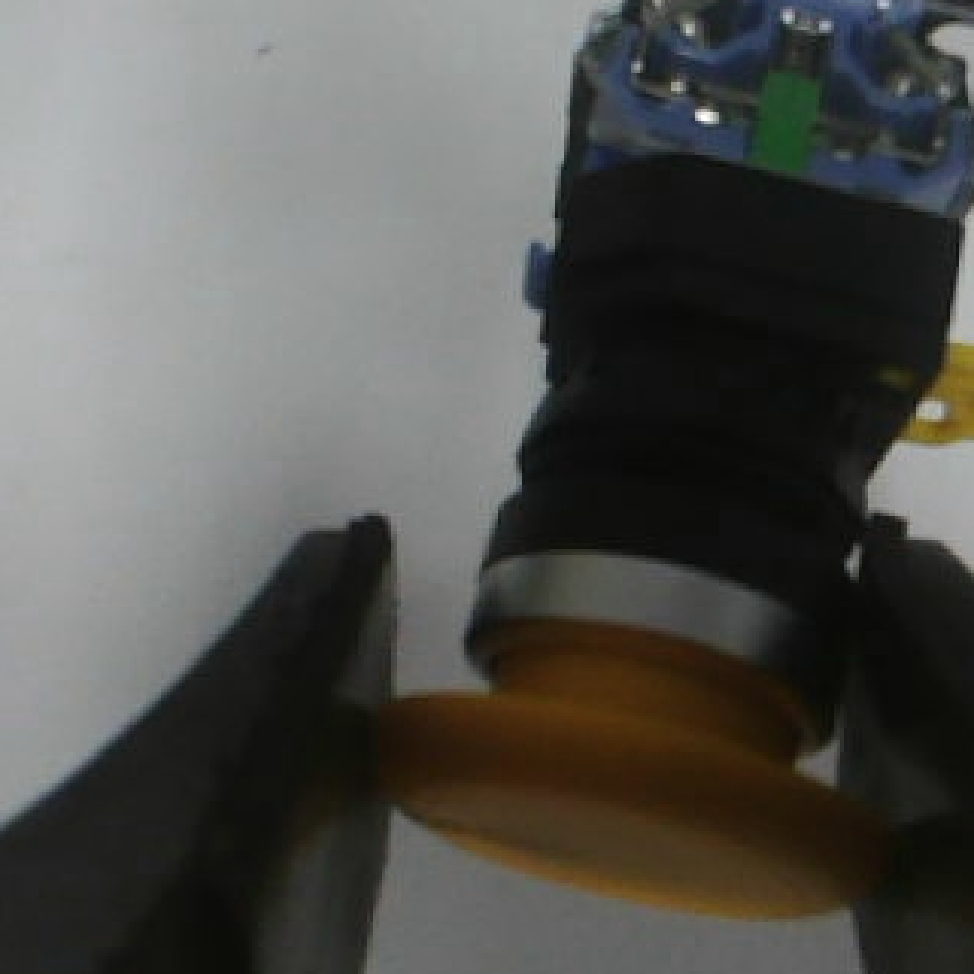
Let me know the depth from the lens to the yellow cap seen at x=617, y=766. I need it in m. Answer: 0.096 meters
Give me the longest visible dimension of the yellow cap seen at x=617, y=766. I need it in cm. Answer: 3.5 centimeters
